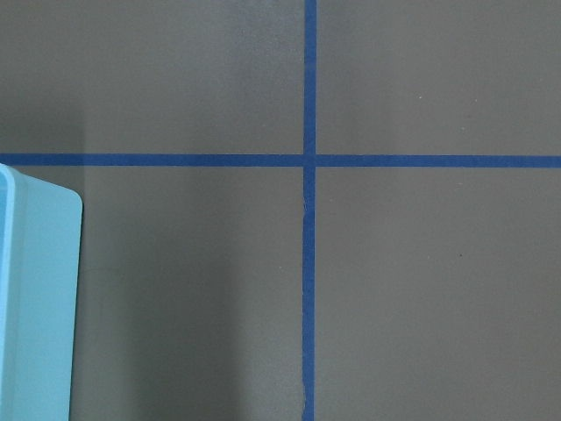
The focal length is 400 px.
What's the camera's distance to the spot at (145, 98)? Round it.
34 centimeters

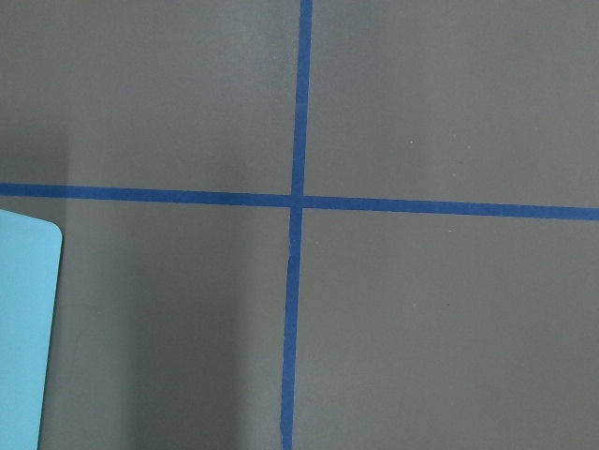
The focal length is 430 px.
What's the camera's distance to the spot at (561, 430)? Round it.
35 centimeters

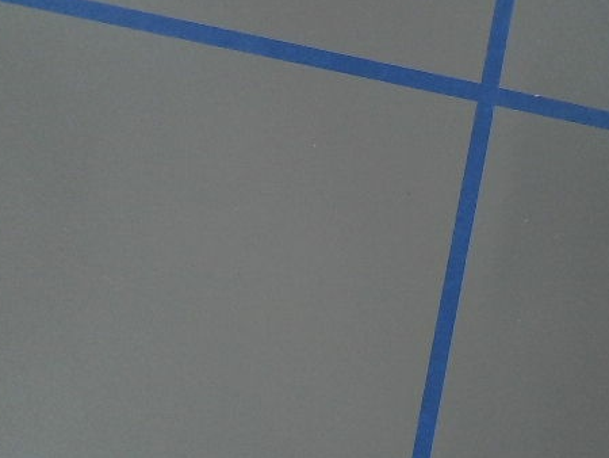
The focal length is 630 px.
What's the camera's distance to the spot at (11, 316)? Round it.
33 centimeters

